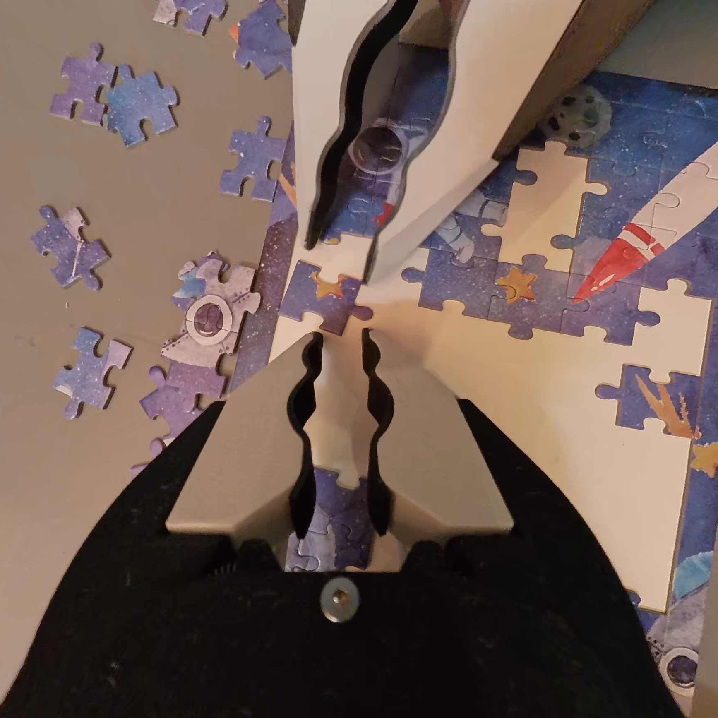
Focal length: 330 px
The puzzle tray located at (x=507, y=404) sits 0.152 metres from the camera.
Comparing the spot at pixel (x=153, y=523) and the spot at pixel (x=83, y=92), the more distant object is the spot at pixel (x=83, y=92).
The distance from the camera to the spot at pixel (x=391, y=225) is 0.124 metres.
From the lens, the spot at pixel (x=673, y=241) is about 0.158 metres away.
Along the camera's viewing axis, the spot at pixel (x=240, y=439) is 0.082 metres out.
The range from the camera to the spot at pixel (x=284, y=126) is 0.166 metres.
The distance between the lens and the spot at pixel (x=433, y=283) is 0.158 metres.
